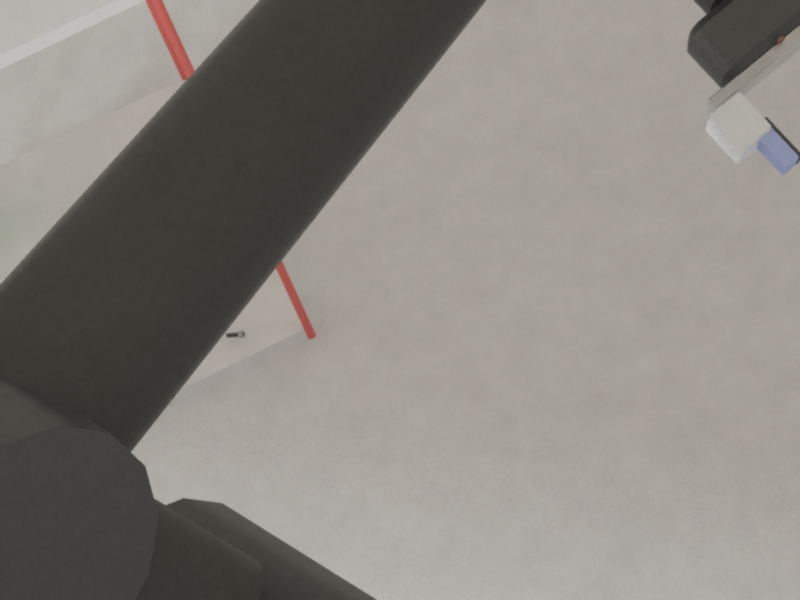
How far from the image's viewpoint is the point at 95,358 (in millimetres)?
765

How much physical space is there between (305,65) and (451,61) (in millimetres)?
2277

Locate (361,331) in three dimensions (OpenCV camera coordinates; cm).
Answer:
(-4.8, 3.9, 277.0)

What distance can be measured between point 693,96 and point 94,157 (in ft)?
2.59

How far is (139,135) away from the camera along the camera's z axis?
857 millimetres

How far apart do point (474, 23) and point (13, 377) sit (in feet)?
8.16

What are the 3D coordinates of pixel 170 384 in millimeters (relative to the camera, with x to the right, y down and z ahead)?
(-83, 30, 798)

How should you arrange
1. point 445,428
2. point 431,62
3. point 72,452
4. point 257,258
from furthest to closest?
point 445,428 → point 431,62 → point 257,258 → point 72,452

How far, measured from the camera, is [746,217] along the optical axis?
270.6cm

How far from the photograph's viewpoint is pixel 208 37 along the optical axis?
3.38m

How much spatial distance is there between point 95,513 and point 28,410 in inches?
1.66

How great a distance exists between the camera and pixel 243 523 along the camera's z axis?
89.5cm

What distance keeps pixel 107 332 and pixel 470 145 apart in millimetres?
2227

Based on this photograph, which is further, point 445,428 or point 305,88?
point 445,428

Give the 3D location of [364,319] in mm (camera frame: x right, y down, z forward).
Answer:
(-45, 25, 2785)

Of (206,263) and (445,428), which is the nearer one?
(206,263)

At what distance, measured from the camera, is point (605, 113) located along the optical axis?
2940 millimetres

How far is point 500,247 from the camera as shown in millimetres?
2806

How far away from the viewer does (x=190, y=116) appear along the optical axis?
848 mm

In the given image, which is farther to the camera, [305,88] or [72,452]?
[305,88]

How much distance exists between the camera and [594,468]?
2.48 meters

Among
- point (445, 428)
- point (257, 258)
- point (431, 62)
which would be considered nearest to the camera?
point (257, 258)

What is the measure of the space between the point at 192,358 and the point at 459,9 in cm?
22.9
